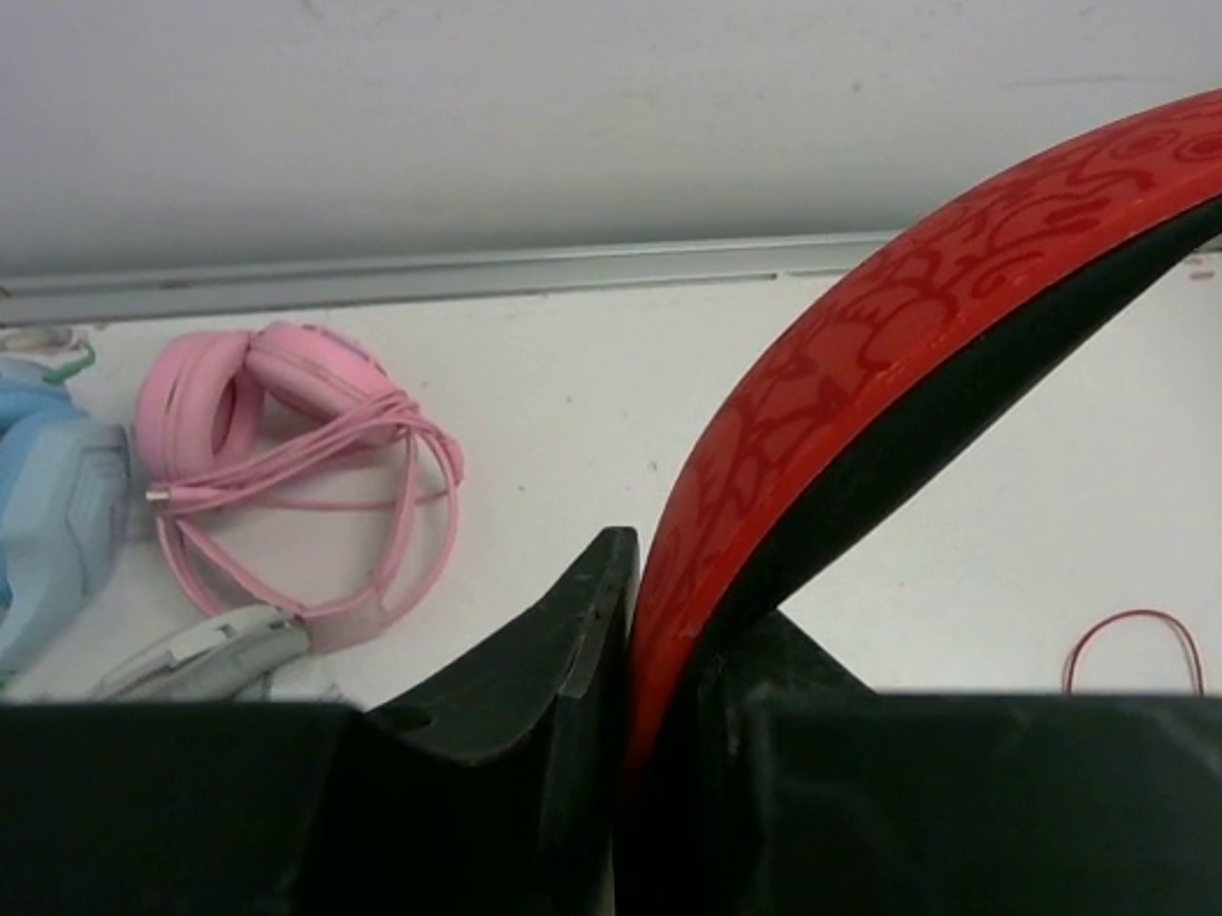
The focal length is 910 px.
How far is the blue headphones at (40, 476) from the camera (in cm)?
53.6
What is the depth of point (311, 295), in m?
0.699
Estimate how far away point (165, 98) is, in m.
0.583
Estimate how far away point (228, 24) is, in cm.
54.8
